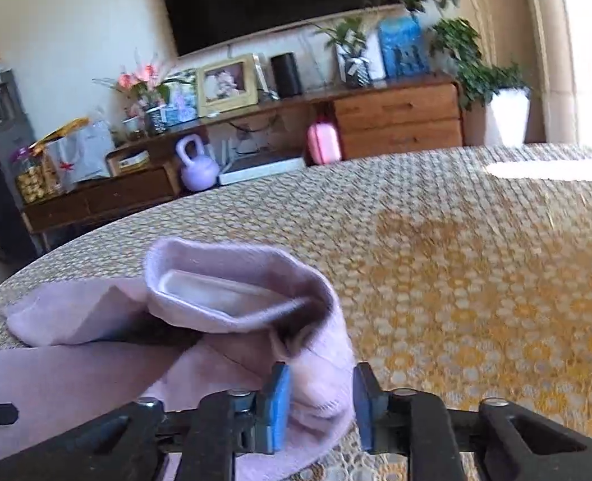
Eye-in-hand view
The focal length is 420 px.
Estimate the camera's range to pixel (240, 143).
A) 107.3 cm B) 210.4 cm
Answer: B
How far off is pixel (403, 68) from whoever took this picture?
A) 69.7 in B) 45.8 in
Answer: A
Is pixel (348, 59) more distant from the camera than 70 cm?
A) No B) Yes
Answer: B
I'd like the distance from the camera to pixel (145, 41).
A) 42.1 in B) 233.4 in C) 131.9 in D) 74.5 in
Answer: D
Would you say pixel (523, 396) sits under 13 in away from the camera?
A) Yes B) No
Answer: A
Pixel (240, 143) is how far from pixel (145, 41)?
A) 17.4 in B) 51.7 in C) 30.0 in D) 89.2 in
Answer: C
